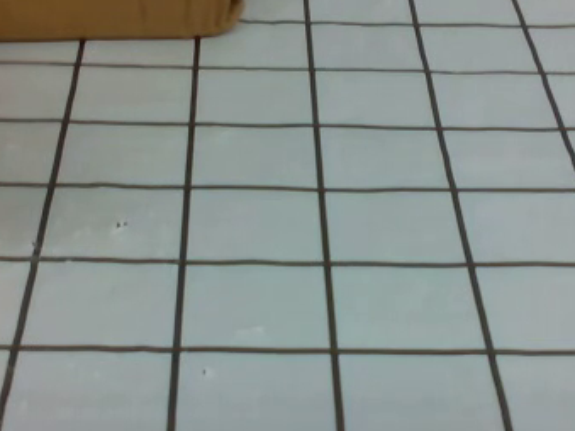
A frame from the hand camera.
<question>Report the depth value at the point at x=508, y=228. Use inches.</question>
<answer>About 14.0 in.</answer>
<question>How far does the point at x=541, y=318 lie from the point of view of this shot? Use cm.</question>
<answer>About 32.4 cm.</answer>
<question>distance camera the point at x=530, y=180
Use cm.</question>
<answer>About 37.7 cm.</answer>
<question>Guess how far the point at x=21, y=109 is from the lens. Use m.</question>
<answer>About 0.393 m.</answer>
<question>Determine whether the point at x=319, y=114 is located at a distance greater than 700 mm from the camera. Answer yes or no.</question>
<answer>No.</answer>
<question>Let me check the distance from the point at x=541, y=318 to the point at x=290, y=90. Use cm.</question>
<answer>About 14.4 cm.</answer>
